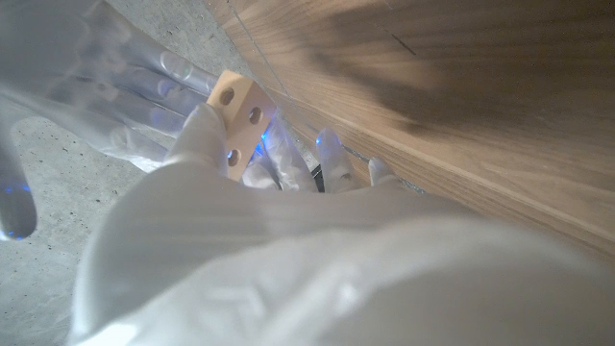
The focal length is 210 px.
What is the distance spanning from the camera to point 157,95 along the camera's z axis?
177mm

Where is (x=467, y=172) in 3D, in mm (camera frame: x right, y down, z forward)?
(143, -5, 185)

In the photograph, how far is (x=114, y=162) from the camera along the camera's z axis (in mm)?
615

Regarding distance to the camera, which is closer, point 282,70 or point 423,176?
point 423,176

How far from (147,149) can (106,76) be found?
63 mm

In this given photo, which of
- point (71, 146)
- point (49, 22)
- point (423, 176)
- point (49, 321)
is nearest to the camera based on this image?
point (49, 22)

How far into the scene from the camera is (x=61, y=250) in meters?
0.649

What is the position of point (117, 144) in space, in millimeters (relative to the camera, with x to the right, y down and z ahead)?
(-132, -22, 152)

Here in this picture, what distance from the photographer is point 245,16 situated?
1.225 feet

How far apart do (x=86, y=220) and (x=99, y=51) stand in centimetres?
73.1

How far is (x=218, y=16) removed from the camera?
52.8 centimetres

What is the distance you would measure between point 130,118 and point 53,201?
2.295 ft

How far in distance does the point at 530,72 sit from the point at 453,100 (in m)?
0.046

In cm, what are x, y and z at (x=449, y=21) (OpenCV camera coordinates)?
(7.9, -7.8, 11.6)

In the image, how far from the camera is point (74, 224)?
636 mm

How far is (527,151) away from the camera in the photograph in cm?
13.0

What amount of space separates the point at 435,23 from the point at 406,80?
4.9cm

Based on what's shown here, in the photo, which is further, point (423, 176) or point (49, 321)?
point (49, 321)

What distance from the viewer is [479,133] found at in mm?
149

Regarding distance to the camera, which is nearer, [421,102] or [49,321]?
[421,102]

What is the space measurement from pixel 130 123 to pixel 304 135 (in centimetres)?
56.8

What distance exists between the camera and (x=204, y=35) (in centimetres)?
58.1

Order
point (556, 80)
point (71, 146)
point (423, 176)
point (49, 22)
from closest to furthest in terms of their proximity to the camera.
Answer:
point (556, 80) < point (49, 22) < point (423, 176) < point (71, 146)
